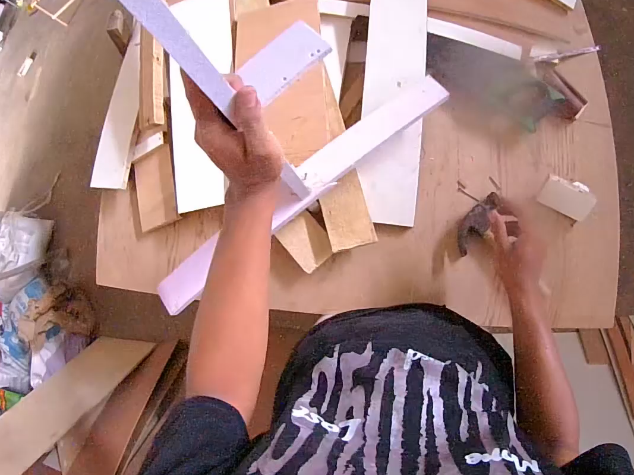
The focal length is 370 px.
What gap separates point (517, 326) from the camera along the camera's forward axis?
1.472 feet

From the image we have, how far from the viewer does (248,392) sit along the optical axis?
381 mm

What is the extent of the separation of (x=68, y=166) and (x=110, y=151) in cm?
153.2

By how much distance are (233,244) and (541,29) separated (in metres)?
0.755

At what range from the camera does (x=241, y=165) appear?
1.103 ft

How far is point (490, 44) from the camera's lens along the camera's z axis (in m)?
0.605

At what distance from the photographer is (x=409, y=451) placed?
293mm

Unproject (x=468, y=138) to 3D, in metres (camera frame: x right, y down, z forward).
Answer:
(0.292, -0.196, 0.651)

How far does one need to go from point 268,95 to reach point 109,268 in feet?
1.867

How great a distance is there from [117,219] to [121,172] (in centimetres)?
12.6

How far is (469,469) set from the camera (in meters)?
0.236

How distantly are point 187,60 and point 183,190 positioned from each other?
0.525 metres

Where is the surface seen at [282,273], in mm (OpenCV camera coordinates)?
(-65, 67, 691)

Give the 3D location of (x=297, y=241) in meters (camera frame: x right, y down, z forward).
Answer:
(-0.036, 0.007, 0.677)

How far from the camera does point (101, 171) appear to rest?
799 mm

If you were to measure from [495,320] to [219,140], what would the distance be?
576 millimetres

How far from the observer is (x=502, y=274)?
484 mm

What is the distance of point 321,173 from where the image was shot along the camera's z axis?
0.575 meters
